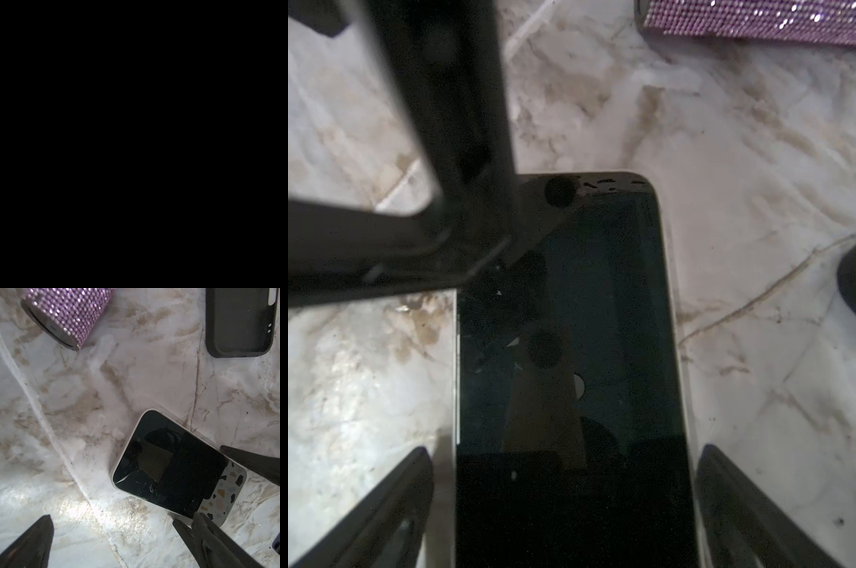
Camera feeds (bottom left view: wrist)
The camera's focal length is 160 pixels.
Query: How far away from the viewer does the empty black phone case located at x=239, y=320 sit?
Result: 14.5 centimetres
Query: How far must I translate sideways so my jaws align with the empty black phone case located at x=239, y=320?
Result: 10.9 centimetres to the right
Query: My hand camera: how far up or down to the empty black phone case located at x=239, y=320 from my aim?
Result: 11.1 centimetres up
